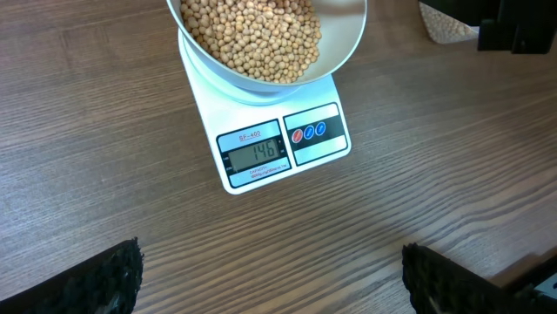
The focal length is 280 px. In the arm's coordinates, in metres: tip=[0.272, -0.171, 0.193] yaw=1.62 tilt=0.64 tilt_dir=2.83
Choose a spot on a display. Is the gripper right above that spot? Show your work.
Display: at (258, 153)
Going straight down, the gripper lands at: (227, 216)
Error right in the picture ~ 0.028 m
Error up in the picture ~ 0.065 m
Picture right, in the arm's axes = (cos(yaw), sin(yaw)) = (cos(1.62), sin(1.62)) = (-0.049, 0.999)
Picture up, in the arm's axes = (-sin(yaw), cos(yaw)) = (-0.999, -0.049)
Move = error right * picture right + error up * picture up = 0.028 * (-0.049, 0.999) + 0.065 * (-0.999, -0.049) = (-0.066, 0.025) m
Goal = tip + move = (0.272, -0.171) + (-0.066, 0.025) = (0.206, -0.146) m
Length of the move = sqrt((-0.066)**2 + 0.025**2) = 0.071 m
Lined up (within 0.02 m)? 0.071 >= 0.02, so no
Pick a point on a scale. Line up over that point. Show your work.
Scale: at (277, 132)
Going straight down, the gripper lands at: (227, 216)
Error right in the picture ~ 0.047 m
Error up in the picture ~ 0.088 m
Picture right, in the arm's axes = (cos(yaw), sin(yaw)) = (cos(1.62), sin(1.62)) = (-0.049, 0.999)
Picture up, in the arm's axes = (-sin(yaw), cos(yaw)) = (-0.999, -0.049)
Move = error right * picture right + error up * picture up = 0.047 * (-0.049, 0.999) + 0.088 * (-0.999, -0.049) = (-0.090, 0.043) m
Goal = tip + move = (0.272, -0.171) + (-0.090, 0.043) = (0.182, -0.128) m
Length of the move = sqrt((-0.090)**2 + 0.043**2) = 0.100 m
Lined up already (within 0.02 m)? 0.100 >= 0.02, so no
